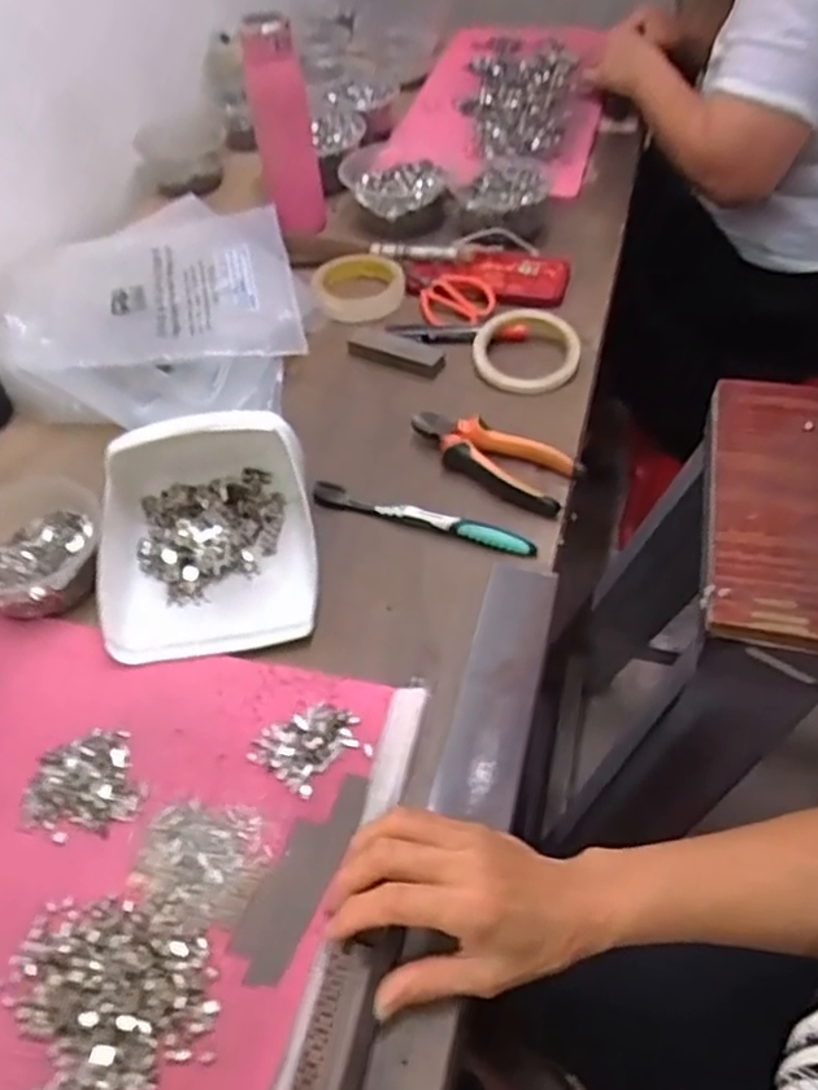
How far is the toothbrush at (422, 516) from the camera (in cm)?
63.2
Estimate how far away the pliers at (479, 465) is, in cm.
66.9
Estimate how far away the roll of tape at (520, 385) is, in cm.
76.6
